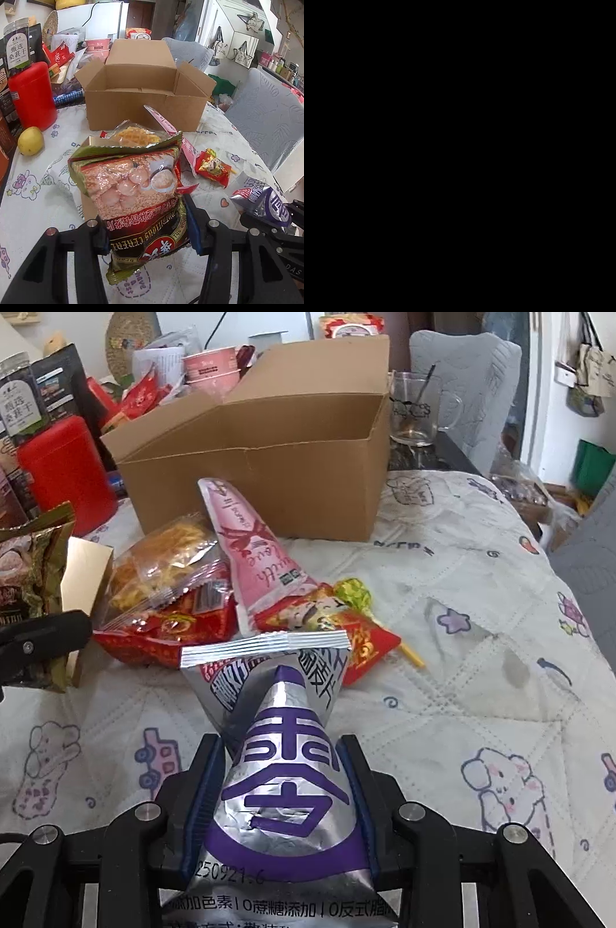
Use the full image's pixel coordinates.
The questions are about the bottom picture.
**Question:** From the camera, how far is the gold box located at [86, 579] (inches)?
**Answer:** 8.0in

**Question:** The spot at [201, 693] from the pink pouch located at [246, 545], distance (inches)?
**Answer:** 5.2in

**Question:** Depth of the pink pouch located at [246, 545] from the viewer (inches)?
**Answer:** 9.0in

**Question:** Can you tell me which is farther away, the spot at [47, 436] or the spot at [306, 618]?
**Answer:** the spot at [47, 436]

